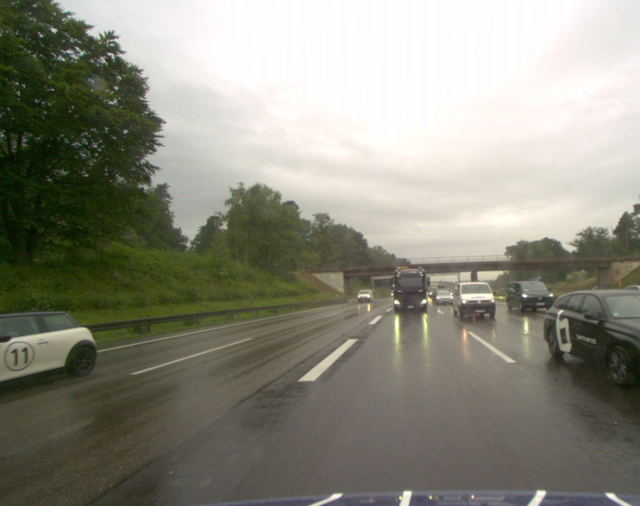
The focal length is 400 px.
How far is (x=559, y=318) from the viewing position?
720cm

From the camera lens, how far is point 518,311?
23.2 meters

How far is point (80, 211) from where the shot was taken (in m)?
25.5

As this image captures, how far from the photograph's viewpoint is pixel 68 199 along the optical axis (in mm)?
26270

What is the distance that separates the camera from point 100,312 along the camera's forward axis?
67.7 ft

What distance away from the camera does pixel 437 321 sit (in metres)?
18.4

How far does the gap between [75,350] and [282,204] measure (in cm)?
4879

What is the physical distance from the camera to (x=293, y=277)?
56485 millimetres

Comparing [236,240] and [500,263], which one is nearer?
[236,240]

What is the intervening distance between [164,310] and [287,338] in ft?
38.3

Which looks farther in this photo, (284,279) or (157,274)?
(284,279)

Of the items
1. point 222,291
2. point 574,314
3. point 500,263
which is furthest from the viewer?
point 500,263

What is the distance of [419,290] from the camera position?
28258mm

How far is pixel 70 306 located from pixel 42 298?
46.4 inches

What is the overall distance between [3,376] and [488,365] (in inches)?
337

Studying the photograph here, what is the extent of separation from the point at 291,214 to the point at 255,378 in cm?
5107

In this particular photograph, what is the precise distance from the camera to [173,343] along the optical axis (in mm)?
15604

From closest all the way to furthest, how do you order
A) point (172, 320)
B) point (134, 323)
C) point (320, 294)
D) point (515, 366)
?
1. point (515, 366)
2. point (134, 323)
3. point (172, 320)
4. point (320, 294)

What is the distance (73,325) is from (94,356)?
767 mm

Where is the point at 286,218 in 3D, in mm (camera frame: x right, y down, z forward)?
(-3779, -4552, 56916)

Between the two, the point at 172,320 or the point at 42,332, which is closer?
the point at 42,332

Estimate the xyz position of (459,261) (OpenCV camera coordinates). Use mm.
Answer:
(25170, 1323, 67264)

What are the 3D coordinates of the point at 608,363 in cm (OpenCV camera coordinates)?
(439, 164, 509)
